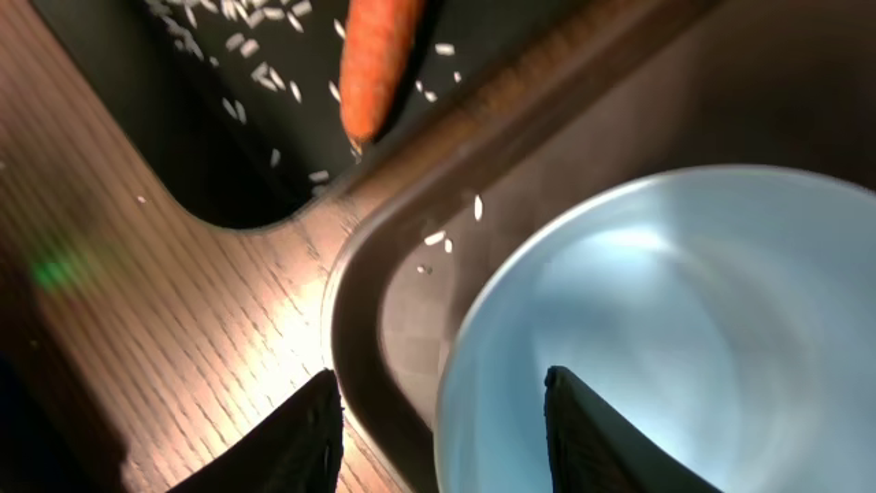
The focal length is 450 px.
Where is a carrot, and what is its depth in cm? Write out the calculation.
Pixel: (370, 67)
Edges: (342, 63), (402, 73)
Apparent size = √((402 − 342)² + (73 − 63)²) = 61 px
True size ≈ 1.8 cm
Distance from the camera = focal length × true size ÷ apparent size = 450 × 1.8 ÷ 61 = 13.3 cm
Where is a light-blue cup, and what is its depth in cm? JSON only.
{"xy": [689, 289], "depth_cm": 13.2}
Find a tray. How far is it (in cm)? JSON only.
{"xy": [753, 93], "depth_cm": 13.0}
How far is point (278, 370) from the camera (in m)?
0.159
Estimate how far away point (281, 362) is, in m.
0.158
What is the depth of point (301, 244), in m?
0.155
